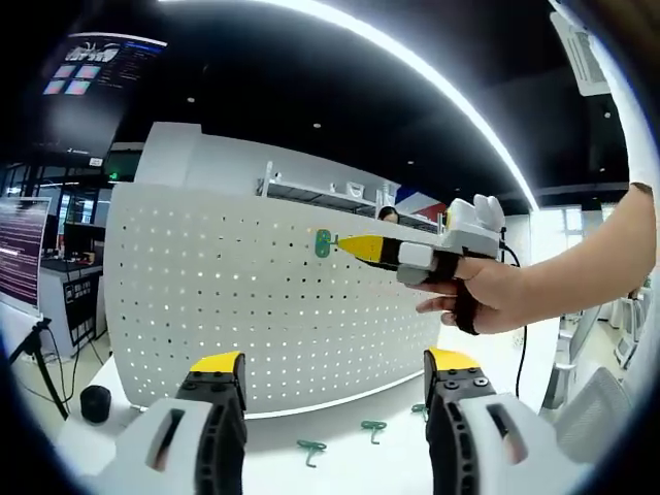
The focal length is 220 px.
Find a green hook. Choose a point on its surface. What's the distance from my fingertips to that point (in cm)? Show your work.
Where the fingertips would meet: pixel (328, 335), depth ≈ 12.4 cm
Green hook: pixel (324, 244), depth ≈ 34.5 cm
Forward = object depth − fingertip depth = 34.5 − 12.4 = 22.1 cm
Right of the fingertips ≈ -1.1 cm
Down from the fingertips ≈ -6.1 cm
Distance = √(forward² + right² + down²) = √(22.1² + (-1.1)² + (-6.1)²) = 23.0 cm
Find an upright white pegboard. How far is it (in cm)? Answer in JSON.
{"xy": [237, 299], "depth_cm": 28.2}
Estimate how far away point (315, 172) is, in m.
3.07
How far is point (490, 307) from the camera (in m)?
0.18
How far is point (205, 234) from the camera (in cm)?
25.9
